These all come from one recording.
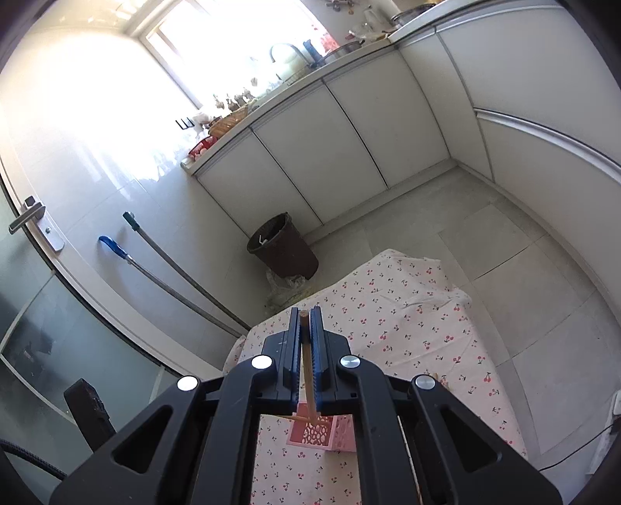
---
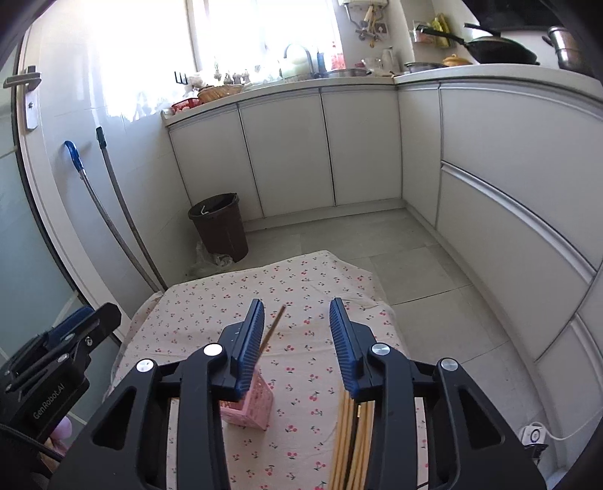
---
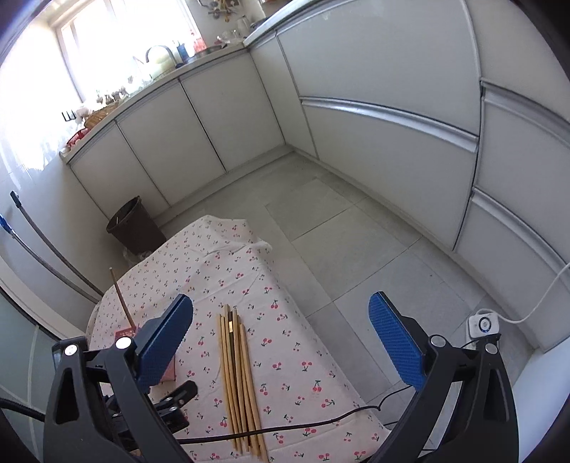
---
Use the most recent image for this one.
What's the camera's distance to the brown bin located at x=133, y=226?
Approx. 89.4 cm.
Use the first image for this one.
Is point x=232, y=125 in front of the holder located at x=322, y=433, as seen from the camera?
No.
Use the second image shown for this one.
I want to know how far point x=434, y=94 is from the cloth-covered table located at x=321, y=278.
Approx. 80.5 cm.
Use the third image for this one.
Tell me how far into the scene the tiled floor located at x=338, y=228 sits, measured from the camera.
Approx. 77.5 cm.
